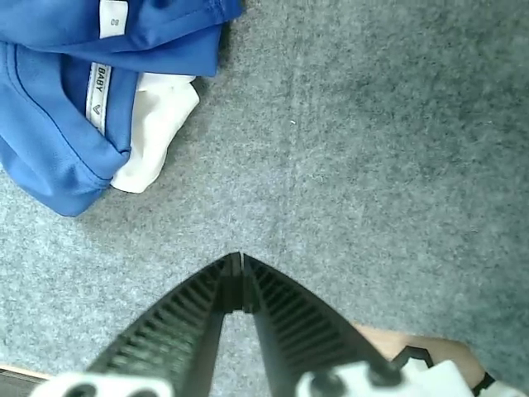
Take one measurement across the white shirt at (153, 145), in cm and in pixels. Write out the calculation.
Physical span ≈ 7.6 cm
Endpoints: (140, 193), (173, 75)
Apparent span = √((173 - 140)² + (193 - 75)²) = 123 px
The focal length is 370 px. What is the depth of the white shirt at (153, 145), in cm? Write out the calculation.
Distance from the camera = focal length × physical span / apparent span = 370 × 7.6 / 123 = 22.9 cm
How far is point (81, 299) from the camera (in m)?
0.284
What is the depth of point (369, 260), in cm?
24.0
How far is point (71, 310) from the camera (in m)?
0.287
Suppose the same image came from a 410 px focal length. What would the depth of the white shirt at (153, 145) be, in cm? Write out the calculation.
Distance from the camera = focal length × physical span / apparent span = 410 × 7.6 / 123 = 25.3 cm
